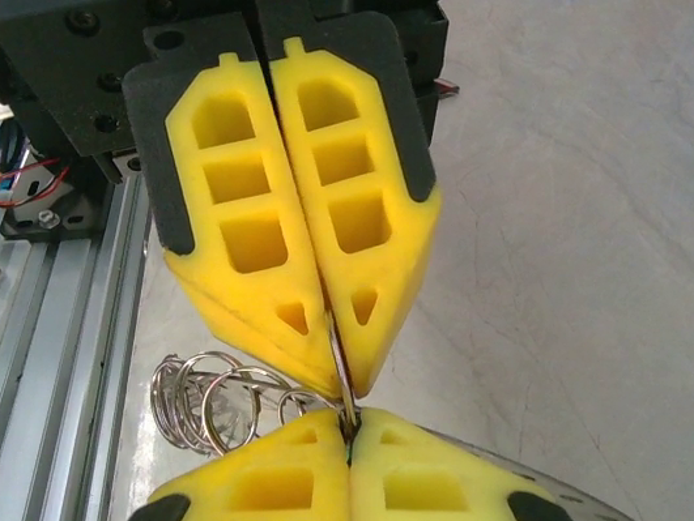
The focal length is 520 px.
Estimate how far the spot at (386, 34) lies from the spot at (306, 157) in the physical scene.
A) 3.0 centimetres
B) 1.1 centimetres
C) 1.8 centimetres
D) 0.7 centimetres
A) 3.0 centimetres
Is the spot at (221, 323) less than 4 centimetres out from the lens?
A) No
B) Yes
A) No
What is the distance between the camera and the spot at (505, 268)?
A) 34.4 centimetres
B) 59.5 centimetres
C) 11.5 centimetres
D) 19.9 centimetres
A) 34.4 centimetres
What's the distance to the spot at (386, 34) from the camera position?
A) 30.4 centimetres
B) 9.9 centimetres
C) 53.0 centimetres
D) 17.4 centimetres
B) 9.9 centimetres
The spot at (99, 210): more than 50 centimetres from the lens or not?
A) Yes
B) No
B) No
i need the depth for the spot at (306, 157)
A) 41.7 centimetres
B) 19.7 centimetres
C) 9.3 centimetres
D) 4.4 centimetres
C) 9.3 centimetres
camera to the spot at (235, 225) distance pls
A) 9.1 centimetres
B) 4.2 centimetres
A) 9.1 centimetres
